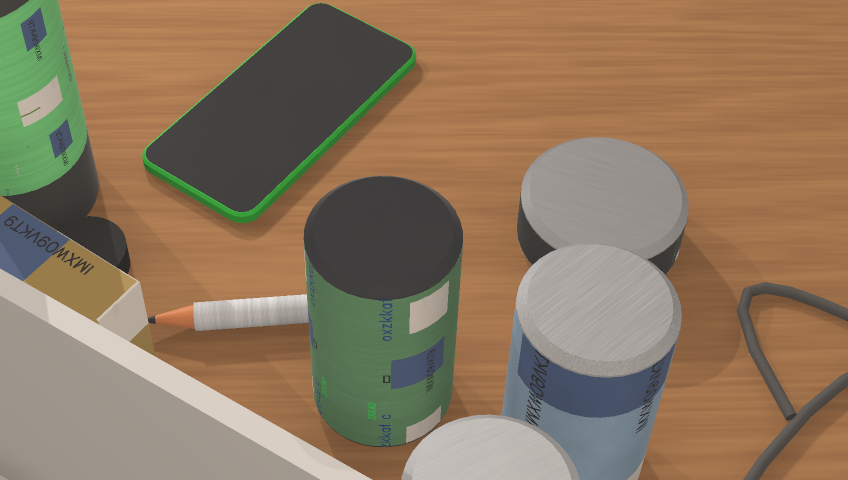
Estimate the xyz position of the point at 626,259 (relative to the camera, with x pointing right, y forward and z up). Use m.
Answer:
(0.082, 0.579, -0.008)

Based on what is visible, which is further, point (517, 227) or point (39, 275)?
point (517, 227)

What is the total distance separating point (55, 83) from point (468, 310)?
0.748ft

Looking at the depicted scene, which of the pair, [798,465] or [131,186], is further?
[131,186]

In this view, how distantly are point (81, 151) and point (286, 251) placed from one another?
115 millimetres

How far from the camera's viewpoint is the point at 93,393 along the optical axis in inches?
20.25

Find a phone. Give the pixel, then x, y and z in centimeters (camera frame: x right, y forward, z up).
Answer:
[279, 112], at (-8.0, 78.5, 7.0)

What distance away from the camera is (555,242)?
70.0 centimetres

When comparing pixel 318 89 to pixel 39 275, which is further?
pixel 318 89

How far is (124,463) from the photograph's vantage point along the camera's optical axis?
1.790ft

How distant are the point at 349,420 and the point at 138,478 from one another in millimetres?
123

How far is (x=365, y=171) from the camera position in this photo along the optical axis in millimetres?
770

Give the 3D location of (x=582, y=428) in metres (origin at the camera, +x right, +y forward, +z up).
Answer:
(0.064, 0.577, -0.076)

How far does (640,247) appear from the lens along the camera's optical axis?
696mm

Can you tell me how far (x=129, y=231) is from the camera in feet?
2.426

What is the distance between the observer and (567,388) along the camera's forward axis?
0.559 m

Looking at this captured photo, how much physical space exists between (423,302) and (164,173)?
233mm

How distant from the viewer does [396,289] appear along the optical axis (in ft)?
1.866
